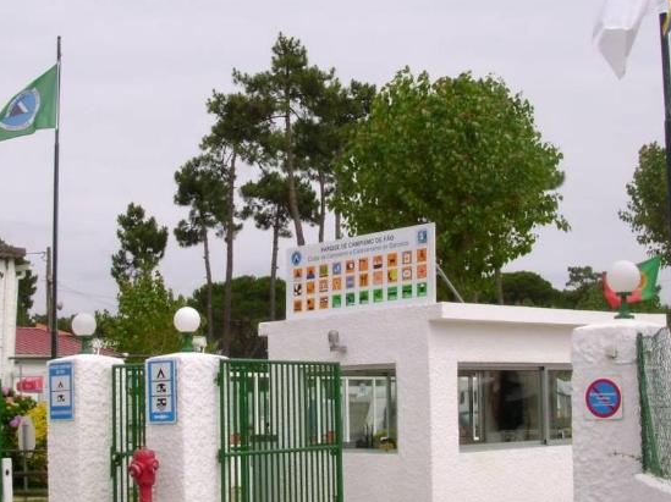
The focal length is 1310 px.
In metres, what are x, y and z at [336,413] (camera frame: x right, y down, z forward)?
(0.01, 1.87, 15.15)

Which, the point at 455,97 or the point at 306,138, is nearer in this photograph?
the point at 455,97

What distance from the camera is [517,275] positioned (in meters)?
68.5

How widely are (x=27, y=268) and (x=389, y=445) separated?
14.7 meters

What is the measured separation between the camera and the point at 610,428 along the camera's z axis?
1004cm

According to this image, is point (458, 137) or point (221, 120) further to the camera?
point (221, 120)

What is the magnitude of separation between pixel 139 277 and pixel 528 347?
3724cm

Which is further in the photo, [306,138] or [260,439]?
[306,138]

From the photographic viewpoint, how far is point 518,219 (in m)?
30.3

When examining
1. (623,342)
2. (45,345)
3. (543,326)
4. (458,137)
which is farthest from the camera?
(45,345)

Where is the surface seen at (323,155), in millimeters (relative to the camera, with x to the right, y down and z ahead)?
(-459, -3587, 49171)

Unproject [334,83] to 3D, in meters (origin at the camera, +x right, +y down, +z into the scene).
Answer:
(-0.05, -6.35, 49.46)

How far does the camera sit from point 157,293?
49170 millimetres

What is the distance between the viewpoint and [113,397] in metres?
14.3

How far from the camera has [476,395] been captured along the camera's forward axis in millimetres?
16327

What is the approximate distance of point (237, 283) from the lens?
6325cm

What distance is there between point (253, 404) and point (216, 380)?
63 centimetres

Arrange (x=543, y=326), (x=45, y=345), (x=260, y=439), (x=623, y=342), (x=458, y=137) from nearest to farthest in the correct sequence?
(x=623, y=342)
(x=260, y=439)
(x=543, y=326)
(x=458, y=137)
(x=45, y=345)

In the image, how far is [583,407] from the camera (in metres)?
10.2

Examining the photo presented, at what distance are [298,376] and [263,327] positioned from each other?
3.49 meters

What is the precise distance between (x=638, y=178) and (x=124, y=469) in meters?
31.6

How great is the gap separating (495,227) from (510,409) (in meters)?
13.4

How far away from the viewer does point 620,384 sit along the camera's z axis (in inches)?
397
